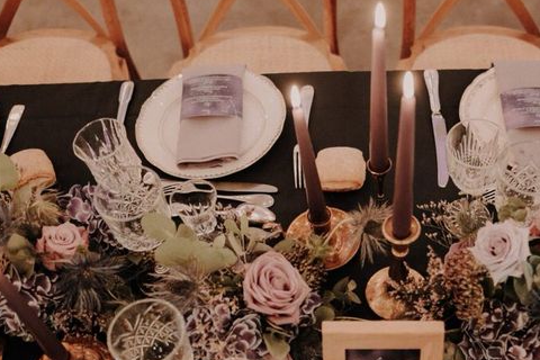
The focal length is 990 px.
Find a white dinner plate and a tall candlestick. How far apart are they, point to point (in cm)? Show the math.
White dinner plate: at (250, 140), depth ≈ 159.4 cm
Tall candlestick: at (379, 97), depth ≈ 124.6 cm
Difference in the image plane ≈ 20.8 cm
Depth difference = 159.4 − 124.6 = 34.8 cm
Straight-line distance = √(difference in the image plane² + depth difference²) = √(20.8² + 34.8²) = 40.5 cm
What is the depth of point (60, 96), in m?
1.666
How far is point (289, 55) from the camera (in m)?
2.048
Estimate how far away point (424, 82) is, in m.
1.674
